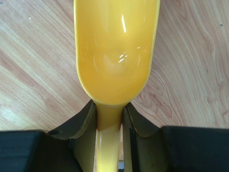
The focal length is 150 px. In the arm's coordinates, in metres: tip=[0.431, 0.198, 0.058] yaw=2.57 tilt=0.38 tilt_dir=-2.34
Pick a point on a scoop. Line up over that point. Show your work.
Scoop: at (115, 53)
Going straight down, the gripper lands at: (107, 103)
Offset right in the picture ≈ 0.005 m
Offset up in the picture ≈ 0.051 m
Picture right, in the arm's axes = (cos(yaw), sin(yaw)) = (cos(2.57), sin(2.57)) = (-0.841, 0.541)
Picture up, in the arm's axes = (-sin(yaw), cos(yaw)) = (-0.541, -0.841)
Move = offset right * picture right + offset up * picture up = 0.005 * (-0.841, 0.541) + 0.051 * (-0.541, -0.841) = (-0.032, -0.040) m
Goal = tip + move = (0.431, 0.198) + (-0.032, -0.040) = (0.399, 0.158) m
Distance to move = sqrt((-0.032)^2 + (-0.040)^2) = 0.051 m
Lined up to begin with (within 0.02 m)? 0.051 >= 0.02, so no
